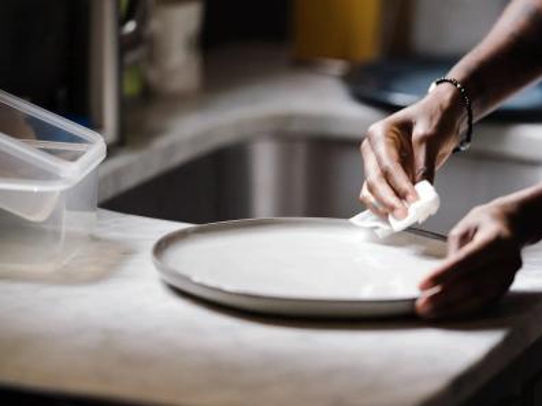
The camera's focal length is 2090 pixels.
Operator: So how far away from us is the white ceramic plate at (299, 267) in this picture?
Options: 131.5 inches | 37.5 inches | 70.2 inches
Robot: 70.2 inches
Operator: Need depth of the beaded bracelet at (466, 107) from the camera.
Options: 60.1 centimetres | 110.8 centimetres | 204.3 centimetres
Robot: 204.3 centimetres
